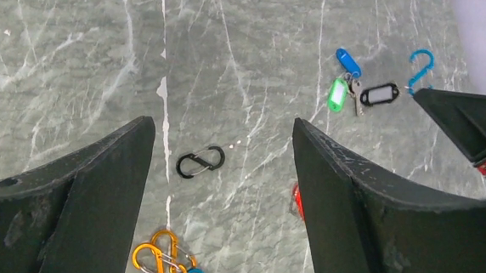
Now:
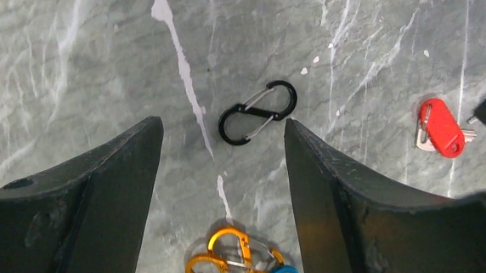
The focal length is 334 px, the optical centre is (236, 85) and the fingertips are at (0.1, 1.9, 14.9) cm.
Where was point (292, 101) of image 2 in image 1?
[221, 160]
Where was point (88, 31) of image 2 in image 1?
[121, 90]
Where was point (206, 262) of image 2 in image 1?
[148, 250]
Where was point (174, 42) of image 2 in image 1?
[164, 109]
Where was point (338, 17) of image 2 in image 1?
[255, 121]
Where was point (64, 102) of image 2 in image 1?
[94, 125]
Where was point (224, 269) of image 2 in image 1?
[159, 256]
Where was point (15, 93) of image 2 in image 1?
[70, 112]
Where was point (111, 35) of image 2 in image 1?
[132, 96]
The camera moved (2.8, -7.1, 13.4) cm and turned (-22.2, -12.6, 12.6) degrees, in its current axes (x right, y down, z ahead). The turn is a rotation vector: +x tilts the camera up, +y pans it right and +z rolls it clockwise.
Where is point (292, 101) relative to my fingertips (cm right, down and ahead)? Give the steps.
In image 1: (221, 160)
Lens distortion: small
Corrected for the turn = (221, 160) rotated by (22.2, 12.6, -12.6) degrees = (298, 23)
Disparity in y = 23 - 101 = -78 px
Pixels from centre = 23 - 85 = -62 px
Depth = (focal length · move down - pixels from centre · move ahead) / disparity = (334 · (-7.1) - (-62) · 13.4) / (-78) = (-2371.4 - (-830.8)) / (-78) = -1540.6 / (-78) = 19.8 cm
Right of the camera = (x - centre x) · depth / focal length = (292 - 236) · 19.8 / 334 = 3.3 cm
Down from the camera = (y - centre y) · depth / focal length = (101 - 85) · 19.8 / 334 = 0.9 cm
From the fingertips = (right, down, depth) - fingertips = (3.3, 0.9, 19.8) - (0.1, 1.9, 14.9) = (3.2, -1.0, 4.9) cm
Would closing now pinch that exact spot? no
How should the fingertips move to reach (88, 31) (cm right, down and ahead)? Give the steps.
In image 1: (121, 90)
Lens distortion: small
Corrected for the turn = (121, 90) rotated by (22.2, 12.6, -12.6) degrees = (184, -24)
Disparity in x = 184 - 88 = 96 px
Pixels from centre = 184 - 236 = -52 px
Depth = (focal length · move right - pixels from centre · move ahead) / disparity = (334 · 2.8 - (-52) · 13.4) / 96 = (935.2 - (-696.8)) / 96 = 1632 / 96 = 17.0 cm
Right of the camera = (x - centre x) · depth / focal length = (88 - 236) · 17.0 / 334 = -7.5 cm
Down from the camera = (y - centre y) · depth / focal length = (31 - 85) · 17.0 / 334 = -2.7 cm
From the fingertips = (right, down, depth) - fingertips = (-7.5, -2.7, 17.0) - (0.1, 1.9, 14.9) = (-7.6, -4.6, 2.1) cm
Would closing now pinch that exact spot? no
